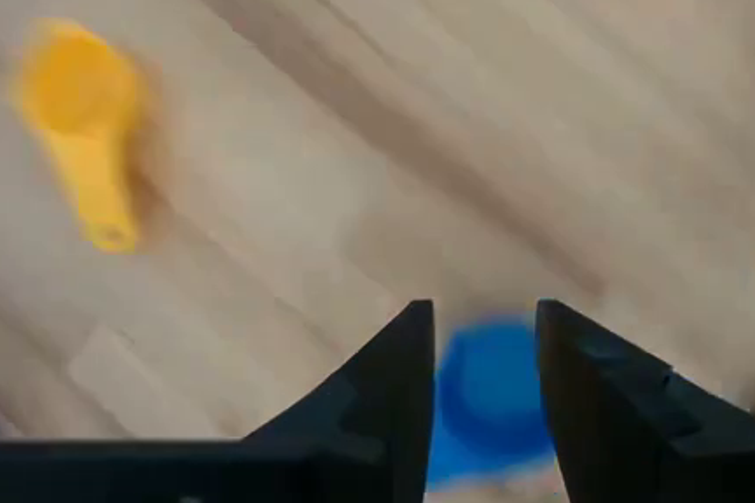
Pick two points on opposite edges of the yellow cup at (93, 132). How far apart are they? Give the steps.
Actual span ≈ 6.4 cm
Endpoints: (49, 156), (148, 104)
Apparent span = √((148 − 49)² + (156 − 104)²) = 112 px
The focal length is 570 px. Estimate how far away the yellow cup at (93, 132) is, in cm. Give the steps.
Distance = focal length × actual span / apparent span = 570 × 6.4 / 112 = 32.6 cm
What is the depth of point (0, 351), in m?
0.37
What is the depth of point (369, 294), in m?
0.36
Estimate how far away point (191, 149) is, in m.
0.36
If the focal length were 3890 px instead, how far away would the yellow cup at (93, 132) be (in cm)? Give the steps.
Distance = focal length × actual span / apparent span = 3890 × 6.4 / 112 = 222.3 cm
